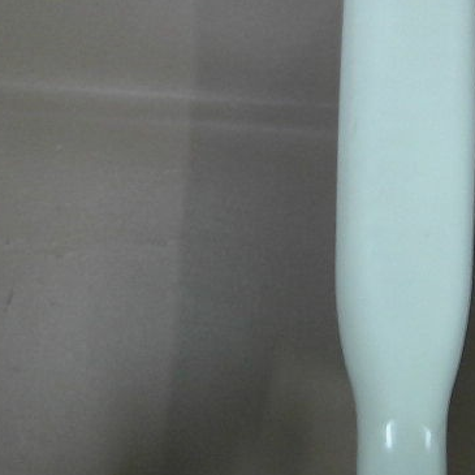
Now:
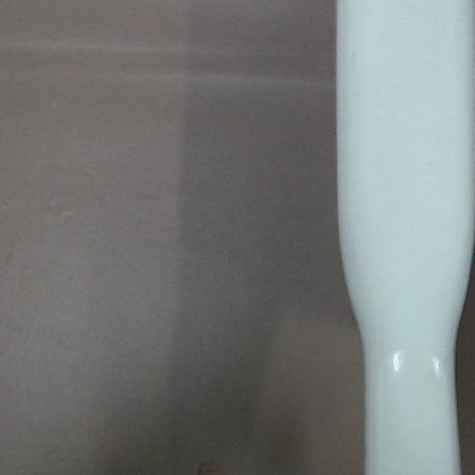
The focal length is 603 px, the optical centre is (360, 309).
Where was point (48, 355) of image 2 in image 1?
[47, 396]
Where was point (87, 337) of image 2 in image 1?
[86, 379]
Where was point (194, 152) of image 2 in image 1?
[197, 198]
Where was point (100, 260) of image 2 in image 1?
[101, 302]
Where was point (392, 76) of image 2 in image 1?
[395, 143]
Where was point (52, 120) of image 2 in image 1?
[57, 161]
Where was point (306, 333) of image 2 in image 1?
[303, 380]
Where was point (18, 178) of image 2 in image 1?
[21, 218]
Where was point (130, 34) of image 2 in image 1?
[137, 78]
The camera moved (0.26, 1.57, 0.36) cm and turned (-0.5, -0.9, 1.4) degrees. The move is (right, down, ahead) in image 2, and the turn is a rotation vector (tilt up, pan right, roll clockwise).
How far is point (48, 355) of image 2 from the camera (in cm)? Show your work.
Match in image 1: (47, 396)
Lens distortion: small
With the camera's turn undone = (47, 396) rotated by (0.5, 0.9, -1.4) degrees = (61, 397)
Shift in y = 397 − 355 = 42 px
Pixels from centre = 397 − 309 = 88 px
Depth = (focal length × move down − pixels from centre × move ahead) ÷ shift = (603 × 1.57 − 88 × 0.36) ÷ 42 = (946.71 − 31.68) ÷ 42 = 915.03 ÷ 42 = 21.8 cm
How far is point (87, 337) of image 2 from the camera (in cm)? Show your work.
Match in image 1: (86, 379)
Lens distortion: small
With the camera's turn undone = (86, 379) rotated by (0.5, 0.9, -1.4) degrees = (99, 380)
Shift in y = 380 − 337 = 43 px
Pixels from centre = 380 − 309 = 71 px
Depth = (focal length × move down − pixels from centre × move ahead) ÷ shift = (603 × 1.57 − 71 × 0.36) ÷ 43 = (946.71 − 25.56) ÷ 43 = 921.15 ÷ 43 = 21.4 cm
